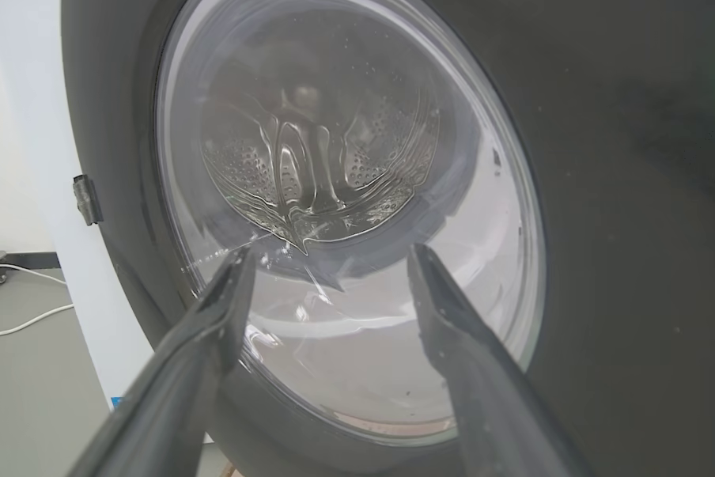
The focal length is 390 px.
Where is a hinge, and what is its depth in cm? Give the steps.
Location: (86, 198)
Endpoints: (79, 175), (93, 223)
Size in the image = √((93 - 79)² + (223 - 175)²) = 50 px
Physical size ≈ 4.7 cm
Distance from the camera = focal length × physical size / size in the image = 390 × 4.7 / 50 = 36.7 cm
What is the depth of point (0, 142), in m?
0.885
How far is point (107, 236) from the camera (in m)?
0.379
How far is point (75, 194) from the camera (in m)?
0.364
